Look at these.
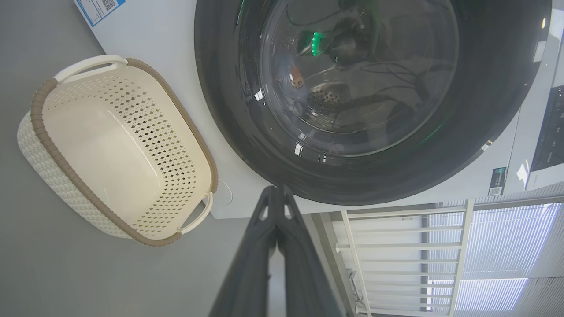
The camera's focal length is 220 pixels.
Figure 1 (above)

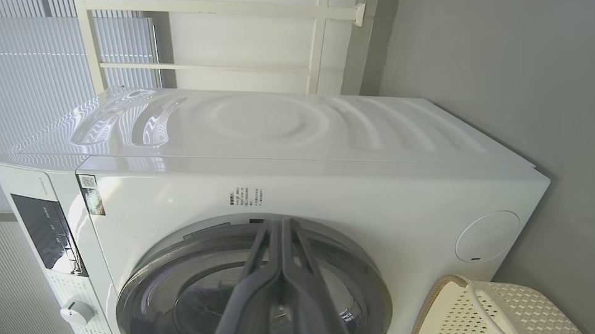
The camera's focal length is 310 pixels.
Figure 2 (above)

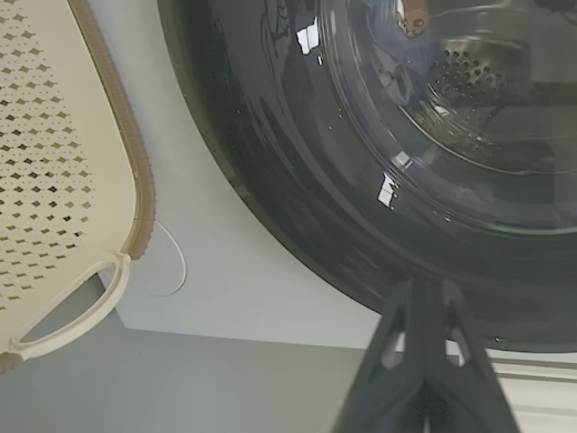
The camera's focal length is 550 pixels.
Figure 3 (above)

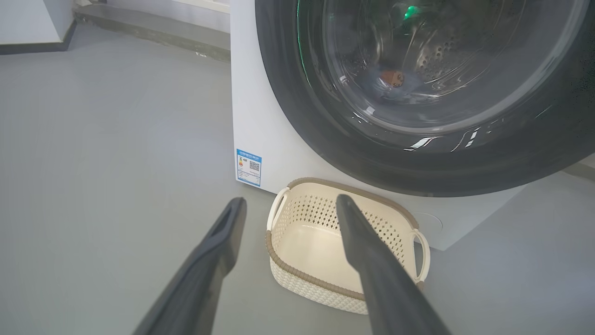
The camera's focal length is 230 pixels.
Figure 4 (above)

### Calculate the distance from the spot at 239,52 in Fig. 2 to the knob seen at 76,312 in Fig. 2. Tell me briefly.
951 mm

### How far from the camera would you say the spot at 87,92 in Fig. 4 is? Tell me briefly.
Estimated at 865 mm.

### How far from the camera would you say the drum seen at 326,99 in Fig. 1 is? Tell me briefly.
382 mm or so.

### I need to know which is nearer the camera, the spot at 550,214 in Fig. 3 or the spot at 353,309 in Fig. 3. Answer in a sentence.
The closer one is the spot at 550,214 in Fig. 3.

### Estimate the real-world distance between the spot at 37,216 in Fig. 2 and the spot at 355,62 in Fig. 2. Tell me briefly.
~1048 mm

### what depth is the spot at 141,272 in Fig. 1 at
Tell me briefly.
Maybe 421 mm.

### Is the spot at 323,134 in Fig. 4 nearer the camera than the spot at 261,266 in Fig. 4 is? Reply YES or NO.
YES.

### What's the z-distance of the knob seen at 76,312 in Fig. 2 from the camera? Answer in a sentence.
It's roughly 452 mm from the lens.

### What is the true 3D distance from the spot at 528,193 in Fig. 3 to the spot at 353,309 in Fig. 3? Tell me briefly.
Estimated: 201 mm.

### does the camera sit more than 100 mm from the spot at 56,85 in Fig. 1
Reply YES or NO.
YES.

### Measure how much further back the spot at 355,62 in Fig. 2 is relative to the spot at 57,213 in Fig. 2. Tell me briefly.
Approximately 759 mm.

